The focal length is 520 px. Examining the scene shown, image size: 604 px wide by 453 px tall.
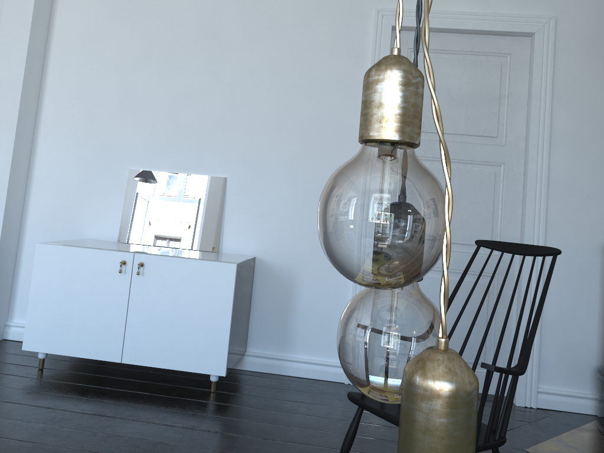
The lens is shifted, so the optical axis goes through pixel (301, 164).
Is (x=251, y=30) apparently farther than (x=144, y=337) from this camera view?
Yes

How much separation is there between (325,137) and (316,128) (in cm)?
8

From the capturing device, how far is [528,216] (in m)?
3.27

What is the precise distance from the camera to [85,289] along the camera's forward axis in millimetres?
2979

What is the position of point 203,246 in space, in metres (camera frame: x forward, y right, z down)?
(3.45, -0.66, 0.54)

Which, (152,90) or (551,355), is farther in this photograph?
(152,90)

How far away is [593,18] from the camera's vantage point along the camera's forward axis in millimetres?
3381

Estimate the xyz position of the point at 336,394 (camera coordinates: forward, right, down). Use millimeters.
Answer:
(3079, 205, 1362)

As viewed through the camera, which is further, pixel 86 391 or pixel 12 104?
pixel 12 104

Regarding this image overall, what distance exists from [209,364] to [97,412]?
602 mm

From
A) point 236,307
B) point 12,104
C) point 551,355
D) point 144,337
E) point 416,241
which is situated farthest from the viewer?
point 236,307

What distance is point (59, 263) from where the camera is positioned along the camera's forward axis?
301cm

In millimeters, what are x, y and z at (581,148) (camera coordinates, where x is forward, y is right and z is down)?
(3307, 1782, -100)

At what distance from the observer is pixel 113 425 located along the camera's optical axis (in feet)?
7.84

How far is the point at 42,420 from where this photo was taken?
2370 mm

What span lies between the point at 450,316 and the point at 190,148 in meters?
2.05

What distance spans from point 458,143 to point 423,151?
0.23 m

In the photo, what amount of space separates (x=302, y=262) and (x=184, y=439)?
1353 millimetres

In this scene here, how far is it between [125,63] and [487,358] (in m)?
3.15

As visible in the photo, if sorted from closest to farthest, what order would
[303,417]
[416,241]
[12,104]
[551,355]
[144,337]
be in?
[416,241]
[303,417]
[144,337]
[551,355]
[12,104]

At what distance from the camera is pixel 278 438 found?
241 cm

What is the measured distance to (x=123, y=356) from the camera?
292 cm

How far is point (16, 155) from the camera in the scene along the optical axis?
11.6ft
